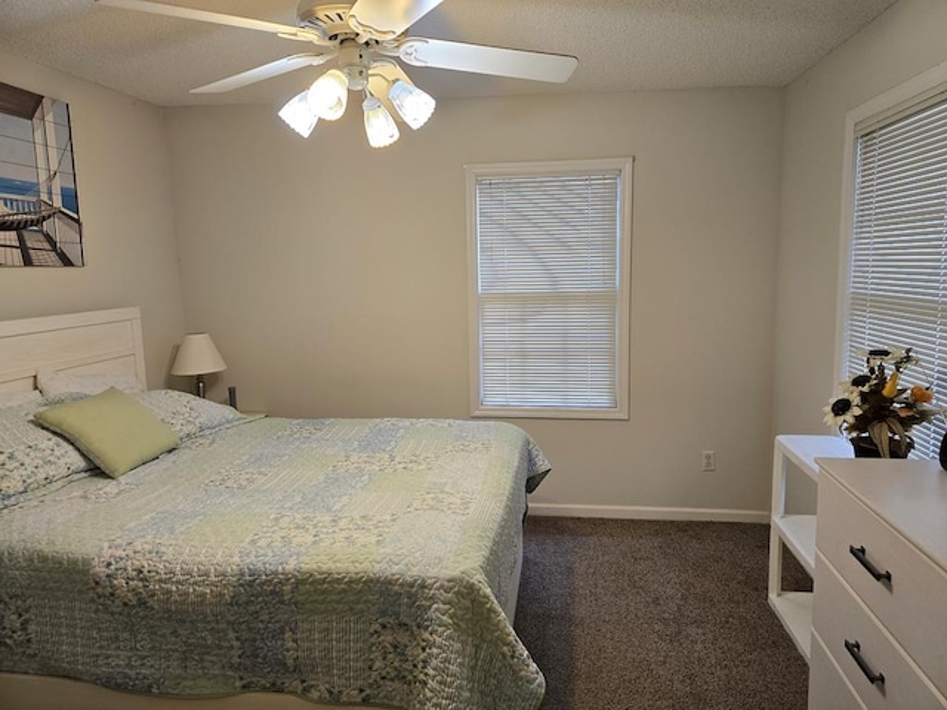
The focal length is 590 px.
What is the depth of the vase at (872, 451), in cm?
192.2
